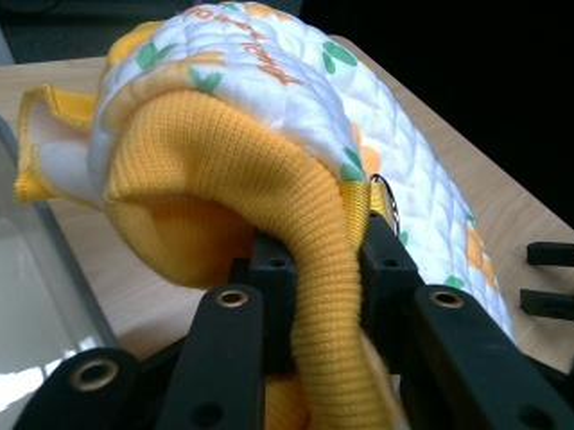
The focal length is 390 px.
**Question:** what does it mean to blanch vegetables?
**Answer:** Boil briefly, then chill in ice water

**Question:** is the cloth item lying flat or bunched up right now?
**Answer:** Bunched up in the gripper

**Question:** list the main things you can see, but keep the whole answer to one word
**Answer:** Fabric, gripper, table

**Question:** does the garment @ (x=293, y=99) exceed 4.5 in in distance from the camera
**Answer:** No

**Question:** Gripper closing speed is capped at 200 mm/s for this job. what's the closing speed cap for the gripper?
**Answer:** The gripper closing speed is capped at 200 mm/s.

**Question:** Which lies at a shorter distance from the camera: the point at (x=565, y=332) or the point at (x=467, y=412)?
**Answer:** I'd say the point at (x=467, y=412).

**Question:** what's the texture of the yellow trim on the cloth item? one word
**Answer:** Ribbed

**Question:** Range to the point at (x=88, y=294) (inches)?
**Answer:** That's 6.2 in.

